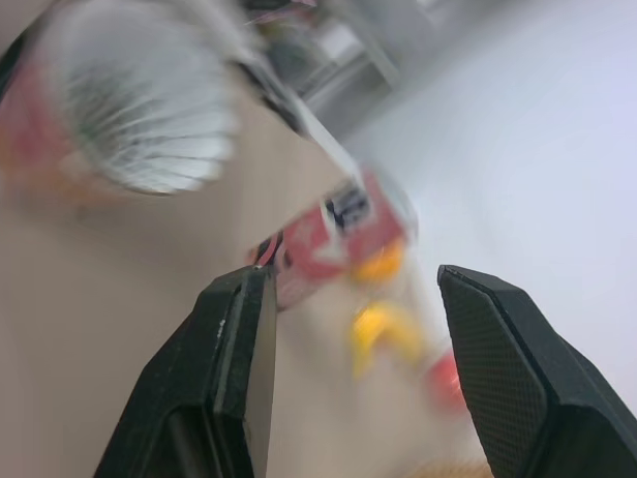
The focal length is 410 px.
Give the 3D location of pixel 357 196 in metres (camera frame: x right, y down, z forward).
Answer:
(0.030, -0.033, 0.316)

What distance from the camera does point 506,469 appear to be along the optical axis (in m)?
0.07

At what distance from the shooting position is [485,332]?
7.5 cm

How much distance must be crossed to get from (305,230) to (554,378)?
0.28 metres

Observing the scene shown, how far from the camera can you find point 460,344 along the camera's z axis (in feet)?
0.29

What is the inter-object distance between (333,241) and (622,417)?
0.27 metres

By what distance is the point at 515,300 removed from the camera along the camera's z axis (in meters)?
0.07

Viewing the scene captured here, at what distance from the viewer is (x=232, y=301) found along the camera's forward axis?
74mm

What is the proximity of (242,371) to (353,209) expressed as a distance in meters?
0.26

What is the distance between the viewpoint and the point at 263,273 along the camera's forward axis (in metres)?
0.09

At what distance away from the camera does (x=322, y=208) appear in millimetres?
333

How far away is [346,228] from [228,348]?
0.26 metres

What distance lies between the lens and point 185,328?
68 millimetres

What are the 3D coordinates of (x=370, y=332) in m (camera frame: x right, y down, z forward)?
(0.062, 0.111, 0.481)

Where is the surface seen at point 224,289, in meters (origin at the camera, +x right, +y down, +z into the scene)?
(-0.018, 0.010, 0.078)

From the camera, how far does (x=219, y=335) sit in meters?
0.07
